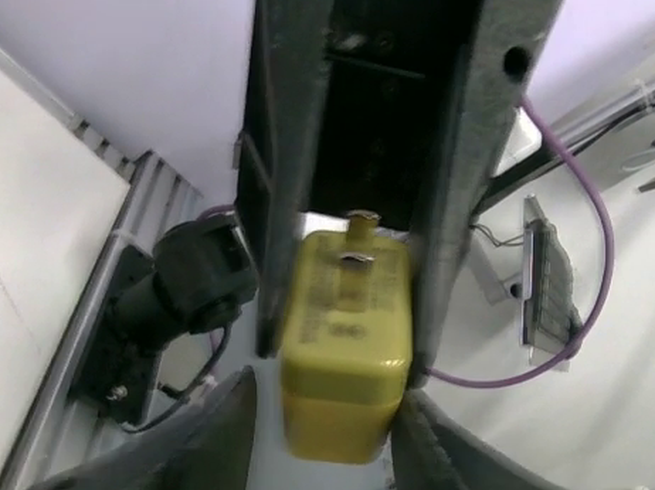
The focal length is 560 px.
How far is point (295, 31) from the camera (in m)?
0.13
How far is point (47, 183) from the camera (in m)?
0.54
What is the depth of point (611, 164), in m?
0.76
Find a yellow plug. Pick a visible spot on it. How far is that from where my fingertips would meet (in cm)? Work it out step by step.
Where the fingertips would meet: pixel (321, 385), depth ≈ 14.9 cm
Yellow plug: pixel (348, 330), depth ≈ 11.4 cm
Forward = object depth − fingertip depth = 11.4 − 14.9 = -3.5 cm
Right of the fingertips ≈ 0.7 cm
Down from the fingertips ≈ -1.5 cm
Straight-line distance = √(forward² + right² + down²) = √((-3.5)² + 0.7² + (-1.5)²) = 3.9 cm
